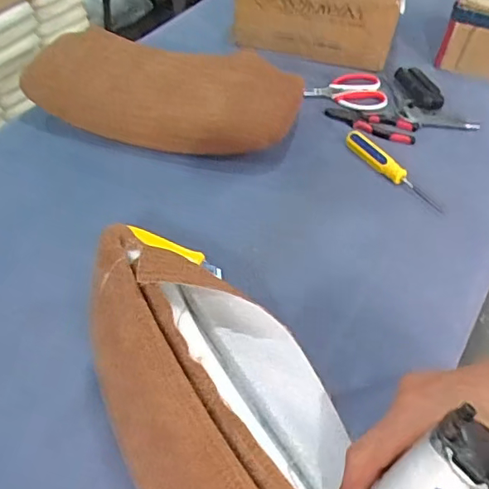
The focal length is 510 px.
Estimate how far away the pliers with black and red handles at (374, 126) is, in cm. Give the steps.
Edge pixels: (324, 111), (414, 129)
Real size parallel to the image plane ≈ 15.4 cm
Apparent size = √((414 − 324)² + (129 − 111)²) = 92 px
Distance = focal length × real size / apparent size = 510 × 15.4 / 92 = 85.4 cm
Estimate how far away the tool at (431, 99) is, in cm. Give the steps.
Edge pixels: (399, 67), (467, 130)
Real size parallel to the image plane ≈ 16.4 cm
Apparent size = √((467 − 399)² + (130 − 67)²) = 93 px
Distance = focal length × real size / apparent size = 510 × 16.4 / 93 = 89.9 cm
